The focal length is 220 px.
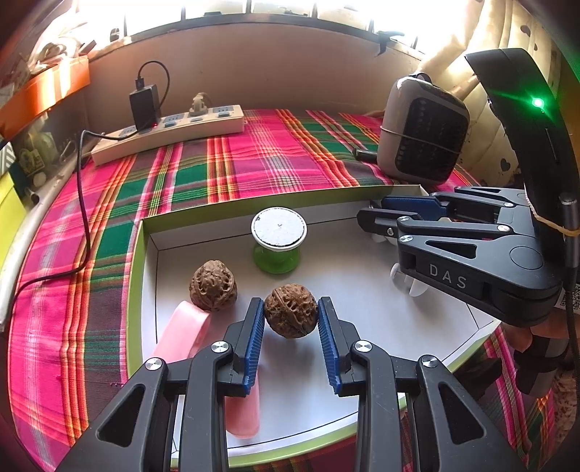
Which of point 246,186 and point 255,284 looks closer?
point 255,284

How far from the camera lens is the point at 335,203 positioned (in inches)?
6.73

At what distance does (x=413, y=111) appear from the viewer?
0.585 ft

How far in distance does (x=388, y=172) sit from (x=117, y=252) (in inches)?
11.77

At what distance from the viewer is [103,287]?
127mm

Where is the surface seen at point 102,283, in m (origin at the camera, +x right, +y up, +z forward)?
(-0.148, -0.028, 0.129)

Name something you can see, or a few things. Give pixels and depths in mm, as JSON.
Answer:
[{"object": "brown walnut", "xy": [290, 310], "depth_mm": 107}, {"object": "pink roll", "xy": [183, 332], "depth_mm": 97}]

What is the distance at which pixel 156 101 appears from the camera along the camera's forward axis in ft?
0.79

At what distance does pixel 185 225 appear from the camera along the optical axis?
0.14m

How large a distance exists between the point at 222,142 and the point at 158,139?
10.2 centimetres

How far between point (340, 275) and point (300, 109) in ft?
1.27

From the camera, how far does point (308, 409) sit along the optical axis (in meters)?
0.10

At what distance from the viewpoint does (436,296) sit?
0.491 ft

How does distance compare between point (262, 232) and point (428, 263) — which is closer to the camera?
point (428, 263)

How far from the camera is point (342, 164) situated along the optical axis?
0.827ft

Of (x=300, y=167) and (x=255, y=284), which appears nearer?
(x=255, y=284)

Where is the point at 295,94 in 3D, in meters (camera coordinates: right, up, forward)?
(0.013, 0.339, 0.413)

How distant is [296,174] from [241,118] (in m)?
0.14
